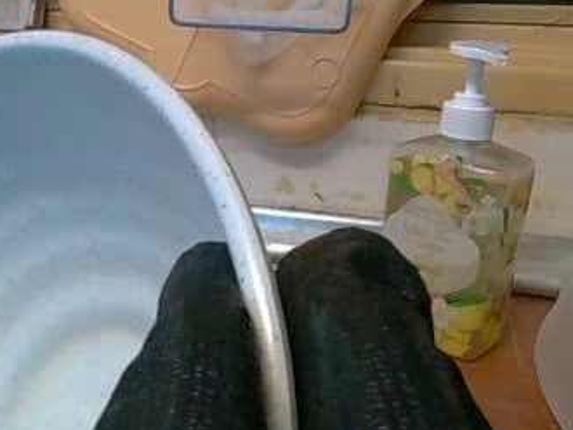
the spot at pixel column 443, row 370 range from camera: 68 millimetres
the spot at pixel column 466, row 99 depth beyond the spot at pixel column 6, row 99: 267 millimetres
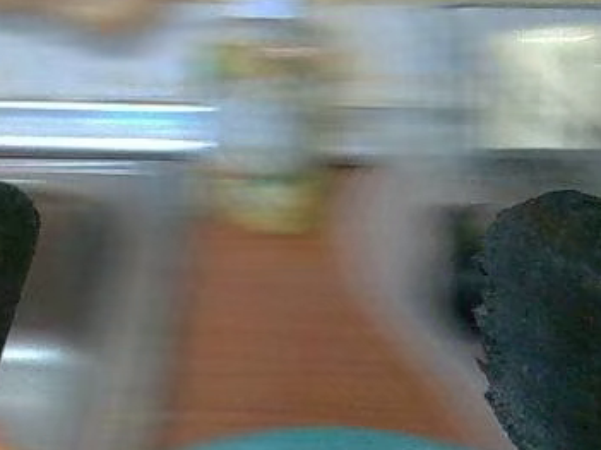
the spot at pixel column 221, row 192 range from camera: 434 millimetres
